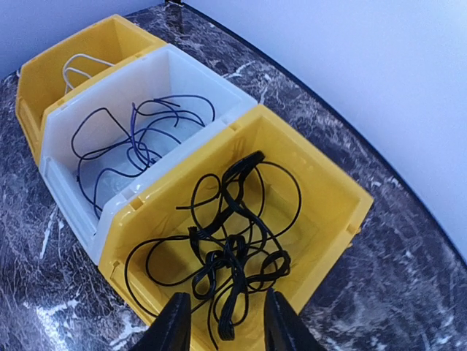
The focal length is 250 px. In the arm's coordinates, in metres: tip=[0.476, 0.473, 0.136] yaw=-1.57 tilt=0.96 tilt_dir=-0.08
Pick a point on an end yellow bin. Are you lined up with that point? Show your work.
End yellow bin: at (110, 33)
Going straight down, the gripper lands at: (213, 304)
Gap right in the image ≈ -0.150 m
Gap up in the image ≈ 0.297 m
Image right, in the arm's axes = (cos(yaw), sin(yaw)) = (cos(-1.57), sin(-1.57)) = (0.001, -1.000)
Image up, in the arm's axes = (-sin(yaw), cos(yaw)) = (1.000, 0.001)
Move = gap right * image right + gap up * image up = -0.150 * (0.001, -1.000) + 0.297 * (1.000, 0.001) = (0.297, 0.150) m
Goal = tip + move = (0.476, 0.473) + (0.297, 0.150) = (0.773, 0.623) m
Distance to move = sqrt(0.297^2 + 0.150^2) = 0.333 m
Lined up (within 0.02 m)? 0.333 >= 0.02, so no
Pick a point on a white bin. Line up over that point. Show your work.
White bin: at (186, 66)
Going straight down, the gripper lands at: (213, 304)
Gap right in the image ≈ -0.035 m
Gap up in the image ≈ 0.199 m
Image right, in the arm's axes = (cos(yaw), sin(yaw)) = (cos(-1.57), sin(-1.57)) = (0.001, -1.000)
Image up, in the arm's axes = (-sin(yaw), cos(yaw)) = (1.000, 0.001)
Move = gap right * image right + gap up * image up = -0.035 * (0.001, -1.000) + 0.199 * (1.000, 0.001) = (0.199, 0.035) m
Goal = tip + move = (0.476, 0.473) + (0.199, 0.035) = (0.675, 0.508) m
Distance to move = sqrt(0.199^2 + 0.035^2) = 0.202 m
Lined up already (within 0.02 m)? 0.202 >= 0.02, so no
